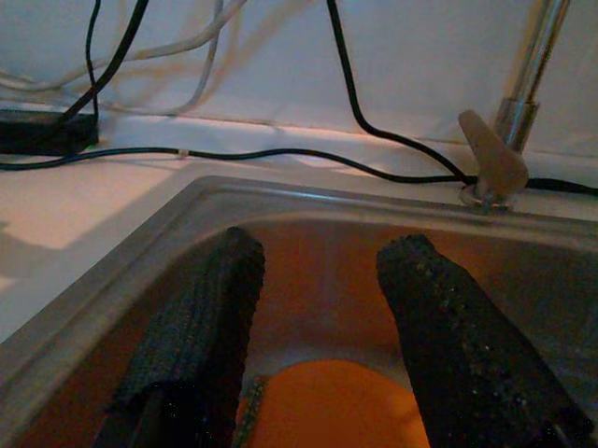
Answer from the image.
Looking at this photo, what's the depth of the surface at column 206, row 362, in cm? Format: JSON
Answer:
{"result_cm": 6.0}
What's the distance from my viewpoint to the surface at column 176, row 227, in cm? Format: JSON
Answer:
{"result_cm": 26.0}
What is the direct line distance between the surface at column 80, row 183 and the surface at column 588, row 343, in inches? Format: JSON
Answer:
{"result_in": 18.2}
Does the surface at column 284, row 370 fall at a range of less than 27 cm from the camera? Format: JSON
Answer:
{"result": false}
